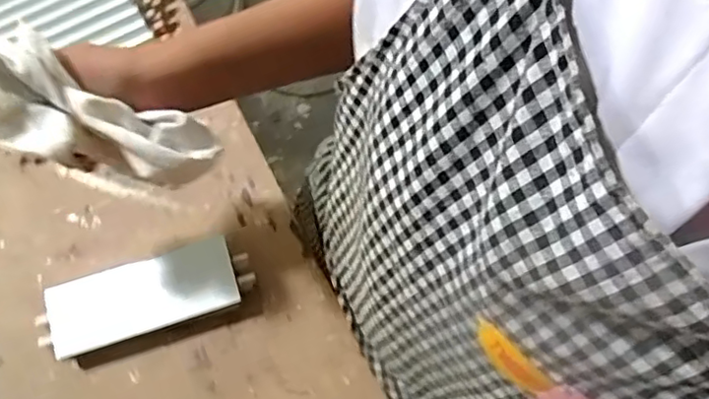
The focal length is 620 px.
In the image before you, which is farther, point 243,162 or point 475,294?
point 243,162

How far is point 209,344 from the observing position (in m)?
0.576

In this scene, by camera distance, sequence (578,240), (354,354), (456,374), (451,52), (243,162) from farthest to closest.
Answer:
(243,162), (354,354), (456,374), (451,52), (578,240)

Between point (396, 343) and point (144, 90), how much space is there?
0.804ft

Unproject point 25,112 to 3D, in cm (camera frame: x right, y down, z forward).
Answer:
(-22.4, -5.9, 41.4)

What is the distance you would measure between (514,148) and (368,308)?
0.569 feet

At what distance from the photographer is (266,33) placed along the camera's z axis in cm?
45.0

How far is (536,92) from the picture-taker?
0.739 ft

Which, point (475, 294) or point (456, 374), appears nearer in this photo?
point (475, 294)

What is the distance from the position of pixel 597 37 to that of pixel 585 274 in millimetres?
80

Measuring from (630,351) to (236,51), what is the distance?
323 millimetres

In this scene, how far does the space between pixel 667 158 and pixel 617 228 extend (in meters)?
0.026

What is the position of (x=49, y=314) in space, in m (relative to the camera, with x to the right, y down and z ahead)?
(-0.286, 0.108, 0.564)

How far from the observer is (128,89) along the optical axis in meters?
0.428

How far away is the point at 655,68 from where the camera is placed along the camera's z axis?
0.195 meters

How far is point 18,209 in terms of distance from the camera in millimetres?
630

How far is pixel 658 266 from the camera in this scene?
0.200m

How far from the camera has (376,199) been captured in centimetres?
32.3

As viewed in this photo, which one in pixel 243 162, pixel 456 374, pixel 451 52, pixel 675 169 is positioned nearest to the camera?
pixel 675 169

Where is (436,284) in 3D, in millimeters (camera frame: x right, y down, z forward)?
(40, 42, 306)

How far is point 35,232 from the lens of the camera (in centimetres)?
62.1

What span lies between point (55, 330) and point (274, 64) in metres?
0.326

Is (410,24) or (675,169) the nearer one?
(675,169)
